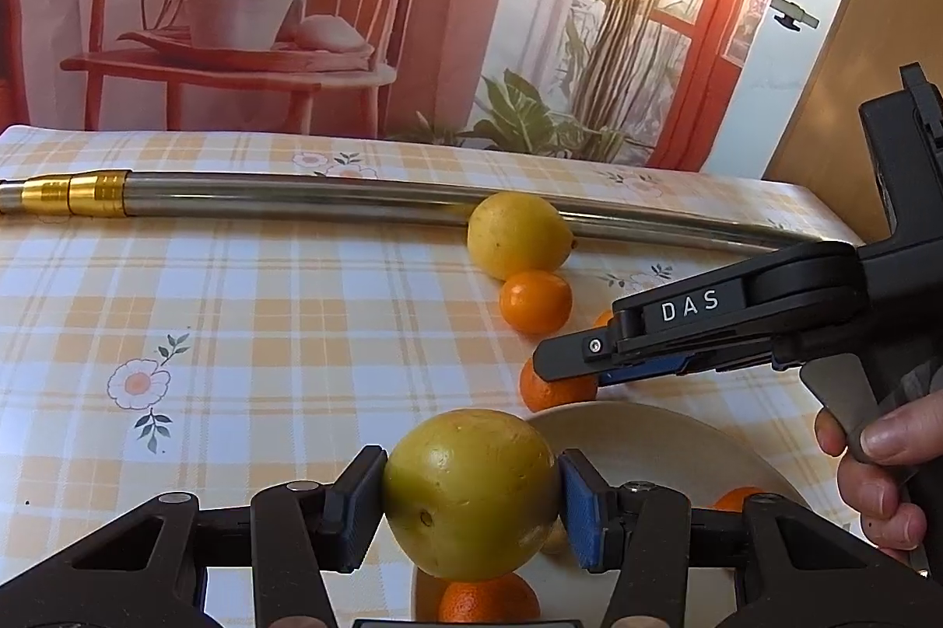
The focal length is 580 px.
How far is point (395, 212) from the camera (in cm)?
36.0
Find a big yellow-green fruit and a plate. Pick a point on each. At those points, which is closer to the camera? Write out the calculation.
Big yellow-green fruit: pixel (472, 493), depth ≈ 11.8 cm
Plate: pixel (643, 442), depth ≈ 25.8 cm
Compare the depths: 11.8 < 25.8
Closer to the camera: big yellow-green fruit
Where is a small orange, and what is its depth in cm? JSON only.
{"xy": [489, 601], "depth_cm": 16.9}
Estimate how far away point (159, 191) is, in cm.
31.6
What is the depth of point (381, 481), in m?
0.128
